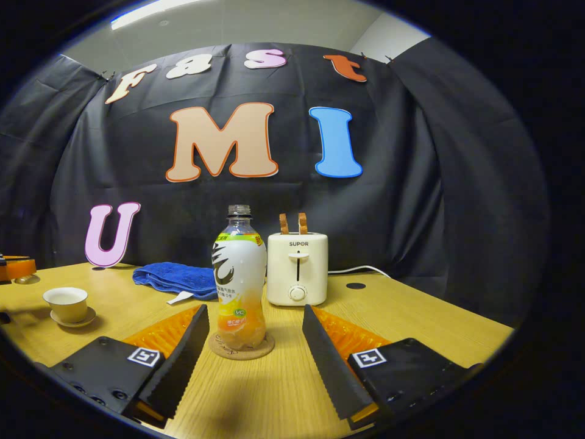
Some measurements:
Q1. Depth to the toaster near column 297, row 268, please. Give it in mm.
A1. 375

Q2. the depth at the surface at column 161, row 307 (mm)?
A2. 295

Q3. What is the depth value of the surface at column 131, row 186 (mm)?
A3. 587

Q4. Which is the far one, the surface at column 245, row 210 or the surface at column 248, row 78?
A4. surface at column 248, row 78

Q5. Could you estimate how much farther the surface at column 368, row 213 is from the camera than the surface at column 185, row 169 (mm)?
A5. 169

Q6. Depth to the surface at column 354, row 146, please. Give it in mm.
A6. 745

